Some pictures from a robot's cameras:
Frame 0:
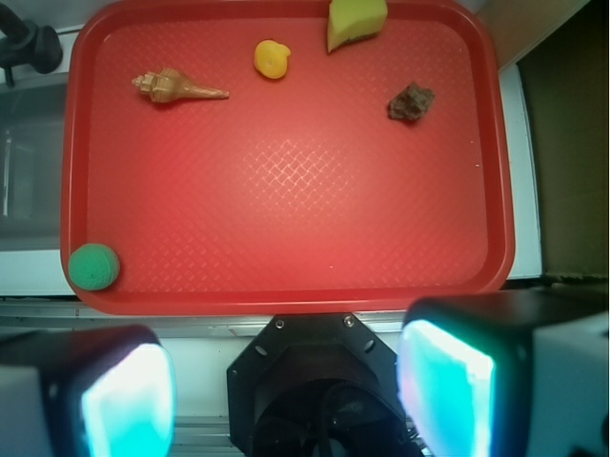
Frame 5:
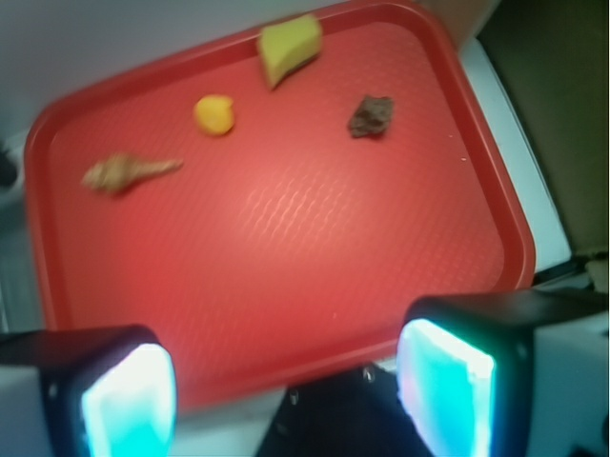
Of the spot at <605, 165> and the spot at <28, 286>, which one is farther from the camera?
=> spot at <28, 286>
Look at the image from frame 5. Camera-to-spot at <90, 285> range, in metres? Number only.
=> 0.275
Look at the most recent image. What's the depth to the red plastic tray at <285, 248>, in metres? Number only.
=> 0.269
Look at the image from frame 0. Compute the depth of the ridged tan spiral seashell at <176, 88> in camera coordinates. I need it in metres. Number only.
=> 0.283
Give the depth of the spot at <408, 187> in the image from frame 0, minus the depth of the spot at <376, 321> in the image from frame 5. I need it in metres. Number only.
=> 0.040
